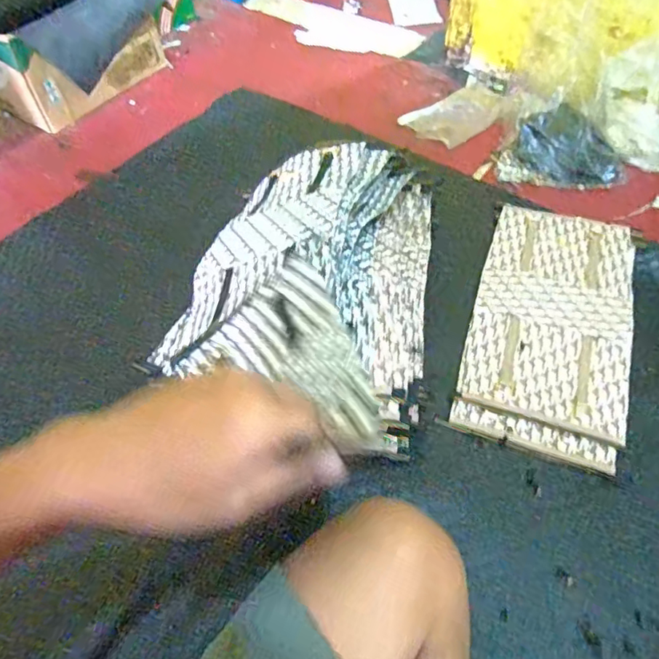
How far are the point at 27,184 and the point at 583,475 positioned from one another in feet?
4.269

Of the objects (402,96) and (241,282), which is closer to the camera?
(241,282)

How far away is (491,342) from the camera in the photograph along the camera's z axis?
840mm

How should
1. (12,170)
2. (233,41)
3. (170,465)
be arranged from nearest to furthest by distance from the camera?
(170,465)
(12,170)
(233,41)

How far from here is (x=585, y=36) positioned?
3.482ft

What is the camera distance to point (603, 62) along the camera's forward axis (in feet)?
3.490

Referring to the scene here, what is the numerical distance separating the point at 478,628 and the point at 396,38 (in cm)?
151.9

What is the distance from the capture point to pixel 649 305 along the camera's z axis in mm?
891

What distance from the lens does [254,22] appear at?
1599 mm

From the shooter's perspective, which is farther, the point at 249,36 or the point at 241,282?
the point at 249,36

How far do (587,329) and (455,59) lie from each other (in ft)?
2.895

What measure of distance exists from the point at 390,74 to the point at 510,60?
28.3 centimetres

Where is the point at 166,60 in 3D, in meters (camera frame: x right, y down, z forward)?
(-0.417, -0.687, 1.404)

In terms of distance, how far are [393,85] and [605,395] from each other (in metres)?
0.921

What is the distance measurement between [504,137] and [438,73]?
0.274 m

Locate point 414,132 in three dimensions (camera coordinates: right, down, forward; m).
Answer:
(0.195, -0.448, 1.251)

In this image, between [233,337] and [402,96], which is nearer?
[233,337]

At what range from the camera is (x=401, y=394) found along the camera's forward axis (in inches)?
26.69

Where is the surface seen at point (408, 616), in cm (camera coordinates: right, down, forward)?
(6.2, 22.4, 42.8)

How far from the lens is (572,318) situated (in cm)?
85.8

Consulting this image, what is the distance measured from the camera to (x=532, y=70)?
1.181 meters

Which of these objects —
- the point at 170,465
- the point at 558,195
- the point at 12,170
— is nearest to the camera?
the point at 170,465

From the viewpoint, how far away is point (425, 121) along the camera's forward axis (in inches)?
48.77
